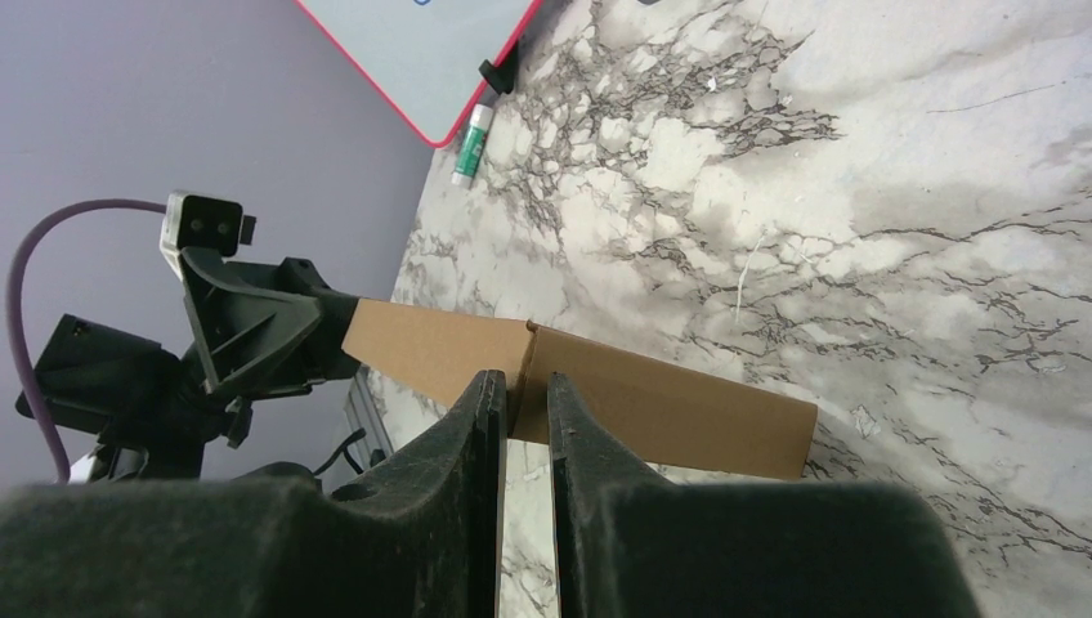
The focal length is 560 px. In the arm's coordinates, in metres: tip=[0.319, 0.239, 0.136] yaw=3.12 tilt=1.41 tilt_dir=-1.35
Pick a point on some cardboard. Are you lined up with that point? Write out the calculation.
Cardboard: pixel (692, 419)
Going straight down, the gripper lands at: (653, 405)
Offset right in the picture ≈ 0.002 m
Offset up in the picture ≈ -0.002 m
Picture right, in the arm's axes = (cos(yaw), sin(yaw)) = (cos(3.12), sin(3.12)) = (-1.000, 0.022)
Picture up, in the arm's axes = (-sin(yaw), cos(yaw)) = (-0.022, -1.000)
Move = offset right × picture right + offset up × picture up = 0.002 × (-1.000, 0.022) + (-0.002) × (-0.022, -1.000) = (-0.002, 0.002) m
New position = tip + move = (0.319, 0.239) + (-0.002, 0.002) = (0.317, 0.241) m
Distance to move = √((-0.002)² + 0.002²) = 0.003 m
Lined up (within 0.02 m)? 0.003 < 0.02, so yes
